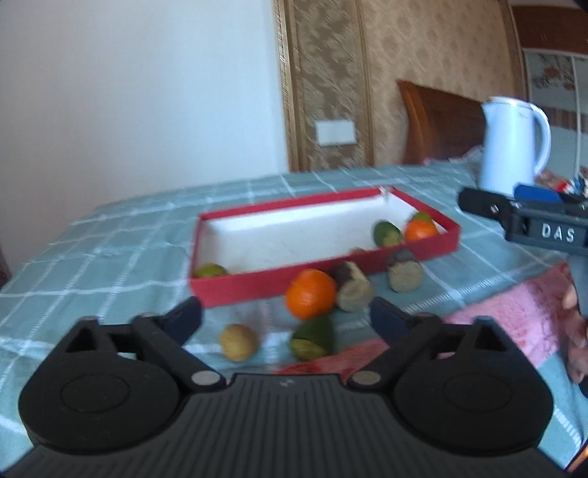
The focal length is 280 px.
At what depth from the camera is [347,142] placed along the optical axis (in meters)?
1.030

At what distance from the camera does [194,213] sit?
50.9cm

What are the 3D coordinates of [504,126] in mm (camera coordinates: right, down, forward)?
(467, -226, 414)

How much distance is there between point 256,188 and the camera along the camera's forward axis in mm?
644

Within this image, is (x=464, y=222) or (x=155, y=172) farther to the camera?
(x=155, y=172)

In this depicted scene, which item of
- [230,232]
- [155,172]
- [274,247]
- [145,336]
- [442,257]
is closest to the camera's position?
[145,336]

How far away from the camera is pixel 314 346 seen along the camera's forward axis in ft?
0.563

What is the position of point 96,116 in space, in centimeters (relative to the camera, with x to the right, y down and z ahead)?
(-63.2, -38.6, 69.1)

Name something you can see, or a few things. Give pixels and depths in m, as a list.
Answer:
- tan round fruit [239,341]: 0.176 m
- red shallow box [257,285]: 0.245 m
- pink cloth [507,316]: 0.169 m
- cut green fruit [313,338]: 0.175 m

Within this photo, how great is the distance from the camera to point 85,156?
2.345 feet

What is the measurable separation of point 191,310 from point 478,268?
0.985ft

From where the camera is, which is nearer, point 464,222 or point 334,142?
point 464,222

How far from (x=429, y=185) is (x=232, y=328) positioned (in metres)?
0.569

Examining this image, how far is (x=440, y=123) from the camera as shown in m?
1.158

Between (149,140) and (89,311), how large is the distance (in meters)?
0.731

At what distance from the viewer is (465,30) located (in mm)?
1206

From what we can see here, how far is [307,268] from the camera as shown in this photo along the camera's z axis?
247 mm

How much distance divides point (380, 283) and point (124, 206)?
647 millimetres
